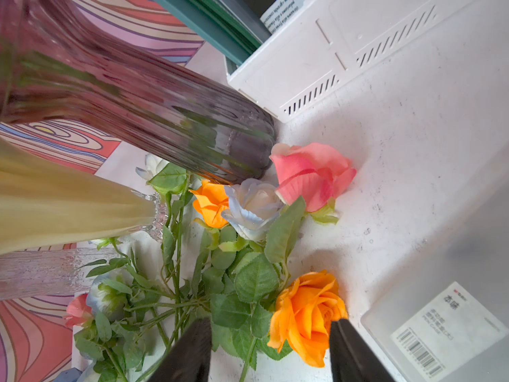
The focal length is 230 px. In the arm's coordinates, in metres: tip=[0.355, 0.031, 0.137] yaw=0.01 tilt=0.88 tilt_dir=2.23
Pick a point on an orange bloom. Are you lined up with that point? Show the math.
Orange bloom: at (309, 303)
Where the gripper would land if it went straight down: (363, 291)
Error right in the picture: about -0.028 m
Error up in the picture: about -0.006 m
Picture right, in the arm's axes = (cos(yaw), sin(yaw)) = (cos(0.01), sin(0.01)) = (1.000, 0.010)
Picture up, in the arm's axes = (-sin(yaw), cos(yaw)) = (-0.010, 1.000)
Move = error right * picture right + error up * picture up = -0.028 * (1.000, 0.010) + (-0.006) * (-0.010, 1.000) = (-0.028, -0.006) m
Goal = tip + move = (0.355, 0.031) + (-0.028, -0.006) = (0.327, 0.025) m
Distance to move = sqrt((-0.028)^2 + (-0.006)^2) = 0.029 m
Lined up (within 0.02 m)? 0.029 >= 0.02, so no
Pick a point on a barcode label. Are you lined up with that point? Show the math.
Barcode label: at (408, 339)
Where the gripper would land if it went straight down: (363, 291)
Error right in the picture: about 0.036 m
Error up in the picture: about -0.022 m
Picture right, in the arm's axes = (cos(yaw), sin(yaw)) = (cos(0.01), sin(0.01)) = (1.000, 0.010)
Picture up, in the arm's axes = (-sin(yaw), cos(yaw)) = (-0.010, 1.000)
Move = error right * picture right + error up * picture up = 0.036 * (1.000, 0.010) + (-0.022) * (-0.010, 1.000) = (0.036, -0.022) m
Goal = tip + move = (0.355, 0.031) + (0.036, -0.022) = (0.391, 0.009) m
Distance to move = sqrt(0.036^2 + (-0.022)^2) = 0.042 m
Lined up (within 0.02 m)? 0.042 >= 0.02, so no
